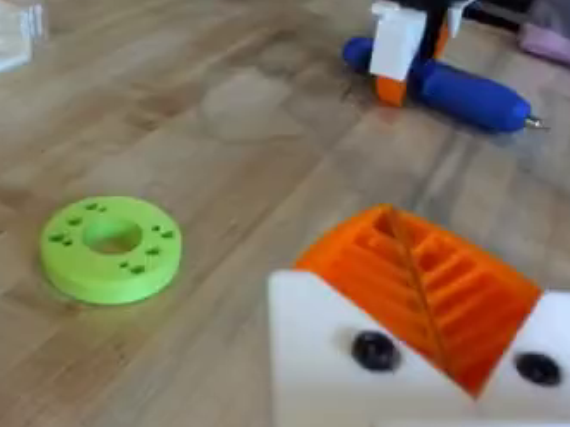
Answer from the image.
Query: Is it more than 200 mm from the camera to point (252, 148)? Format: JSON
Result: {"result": true}
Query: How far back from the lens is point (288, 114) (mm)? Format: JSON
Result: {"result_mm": 618}
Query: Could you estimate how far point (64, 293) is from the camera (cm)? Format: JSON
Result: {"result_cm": 38.3}
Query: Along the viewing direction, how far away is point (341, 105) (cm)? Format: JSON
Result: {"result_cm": 65.0}
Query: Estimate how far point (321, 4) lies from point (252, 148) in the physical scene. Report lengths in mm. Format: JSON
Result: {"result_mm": 420}
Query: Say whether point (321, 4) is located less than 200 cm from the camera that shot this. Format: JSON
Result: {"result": true}
